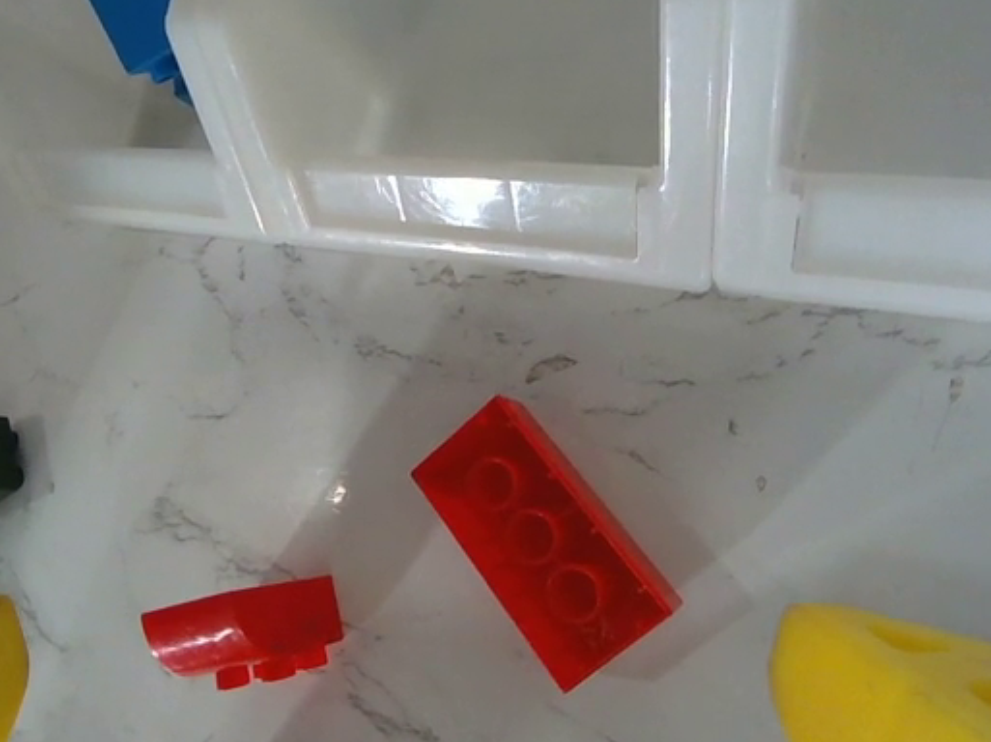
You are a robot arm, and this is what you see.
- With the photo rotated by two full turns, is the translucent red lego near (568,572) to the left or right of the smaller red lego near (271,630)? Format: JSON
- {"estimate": "right"}
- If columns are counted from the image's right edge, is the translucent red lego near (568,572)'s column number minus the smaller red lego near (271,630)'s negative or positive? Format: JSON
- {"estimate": "negative"}
